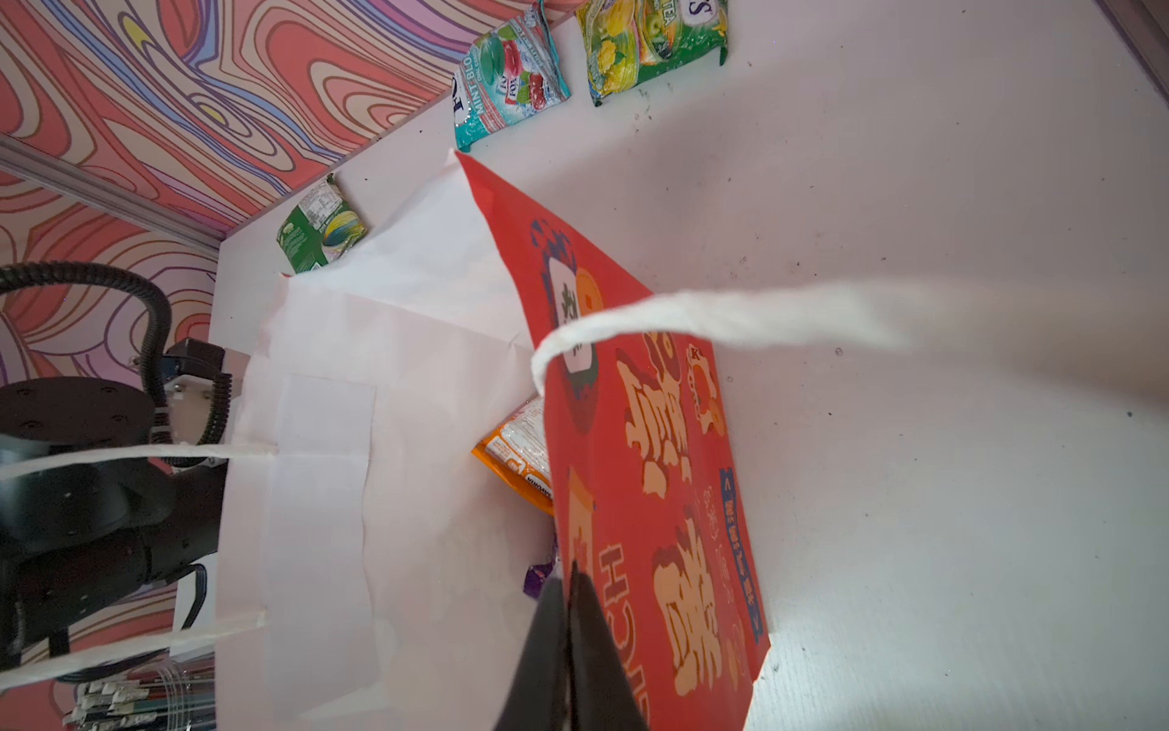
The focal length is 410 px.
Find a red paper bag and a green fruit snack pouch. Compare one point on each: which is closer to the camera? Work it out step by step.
Red paper bag: pixel (651, 524), depth ≈ 12.5 cm
Green fruit snack pouch: pixel (509, 84), depth ≈ 47.8 cm
Depths: 12.5 < 47.8
Closer to the camera: red paper bag
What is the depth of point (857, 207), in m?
0.320
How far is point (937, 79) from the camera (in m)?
0.314
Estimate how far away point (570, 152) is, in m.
0.456
